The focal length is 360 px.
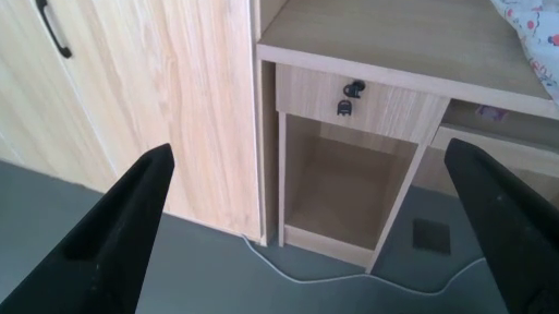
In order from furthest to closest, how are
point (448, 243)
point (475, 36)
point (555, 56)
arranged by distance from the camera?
point (448, 243) → point (475, 36) → point (555, 56)

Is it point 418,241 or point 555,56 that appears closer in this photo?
point 555,56

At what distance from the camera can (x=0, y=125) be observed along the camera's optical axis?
3.182 ft

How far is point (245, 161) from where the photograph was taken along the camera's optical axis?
77.7 centimetres

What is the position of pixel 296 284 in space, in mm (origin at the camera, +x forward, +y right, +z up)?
(1001, 49, -364)

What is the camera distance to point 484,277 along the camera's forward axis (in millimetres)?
1014

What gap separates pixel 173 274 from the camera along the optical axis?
100.9 centimetres

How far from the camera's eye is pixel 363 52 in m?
0.559

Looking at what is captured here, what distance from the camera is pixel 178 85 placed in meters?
0.673

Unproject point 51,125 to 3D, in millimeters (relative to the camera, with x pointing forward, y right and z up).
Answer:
(890, -577, 78)

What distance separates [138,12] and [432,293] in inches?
38.91

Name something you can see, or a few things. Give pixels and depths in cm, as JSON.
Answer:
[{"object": "floor", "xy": [253, 304], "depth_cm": 96.0}]

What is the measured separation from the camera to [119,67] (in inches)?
26.70

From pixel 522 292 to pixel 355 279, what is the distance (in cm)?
98.7

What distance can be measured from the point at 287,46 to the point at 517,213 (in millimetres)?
509

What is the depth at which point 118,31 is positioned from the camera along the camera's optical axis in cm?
62.0

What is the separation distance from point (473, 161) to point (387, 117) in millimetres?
512

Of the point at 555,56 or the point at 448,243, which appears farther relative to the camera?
the point at 448,243
